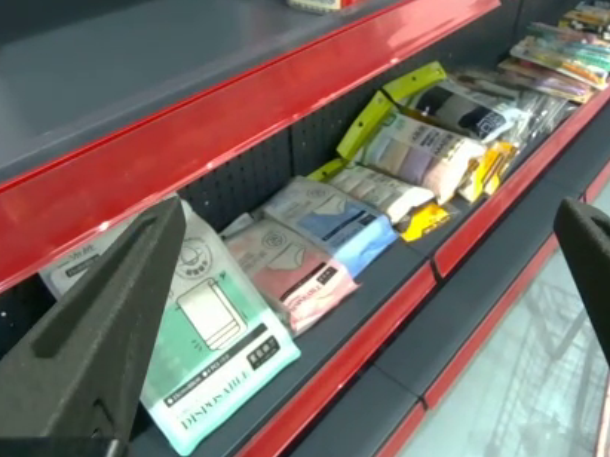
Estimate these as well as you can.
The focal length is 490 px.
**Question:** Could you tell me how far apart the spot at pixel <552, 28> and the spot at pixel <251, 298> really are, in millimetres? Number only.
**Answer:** 1171

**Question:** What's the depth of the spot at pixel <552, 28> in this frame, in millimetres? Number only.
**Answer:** 1272

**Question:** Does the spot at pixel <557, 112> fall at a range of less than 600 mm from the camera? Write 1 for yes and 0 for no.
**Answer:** 0

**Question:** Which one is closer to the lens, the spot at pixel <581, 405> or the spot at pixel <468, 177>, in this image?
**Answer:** spot at pixel <468, 177>

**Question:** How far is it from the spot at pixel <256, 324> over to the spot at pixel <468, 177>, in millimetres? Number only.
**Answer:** 438

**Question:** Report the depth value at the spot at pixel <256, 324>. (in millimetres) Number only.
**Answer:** 590

